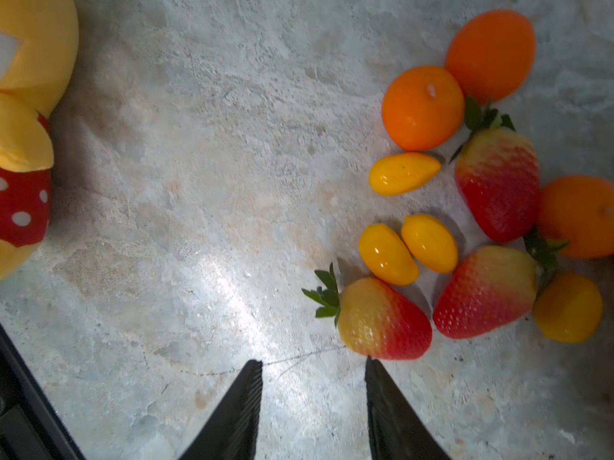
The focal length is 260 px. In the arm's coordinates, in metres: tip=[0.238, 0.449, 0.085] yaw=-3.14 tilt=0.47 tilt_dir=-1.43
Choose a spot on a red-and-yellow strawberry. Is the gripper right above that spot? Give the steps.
Red-and-yellow strawberry: pixel (496, 170)
Going straight down, the gripper lands at: (316, 307)
Error right in the picture ≈ 0.095 m
Error up in the picture ≈ 0.078 m
Picture right, in the arm's axes = (cos(yaw), sin(yaw)) = (cos(-3.14), sin(-3.14)) = (-1.000, -0.002)
Picture up, in the arm's axes = (-sin(yaw), cos(yaw)) = (0.002, -1.000)
Move = error right × picture right + error up × picture up = 0.095 × (-1.000, -0.002) + 0.078 × (0.002, -1.000) = (-0.095, -0.078) m
Target = tip + move = (0.238, 0.449) + (-0.095, -0.078) = (0.143, 0.371) m
Distance to move = √((-0.095)² + (-0.078)²) = 0.123 m
Lined up (within 0.02 m)? 0.123 ≥ 0.02, so no
